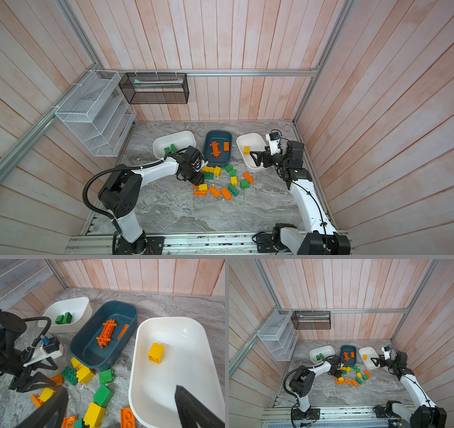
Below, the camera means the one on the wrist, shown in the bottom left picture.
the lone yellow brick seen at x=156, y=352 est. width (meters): 0.04
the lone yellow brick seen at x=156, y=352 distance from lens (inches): 12
